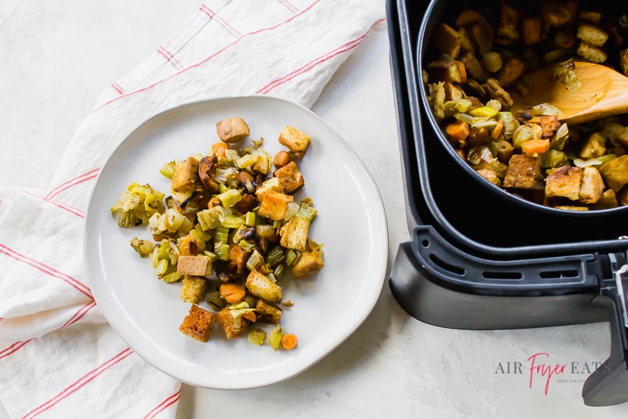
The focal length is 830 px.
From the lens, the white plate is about 595 millimetres away.
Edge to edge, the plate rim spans 219 millimetres.
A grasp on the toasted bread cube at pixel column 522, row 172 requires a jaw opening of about 24 millimetres.
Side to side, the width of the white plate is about 219 millimetres.
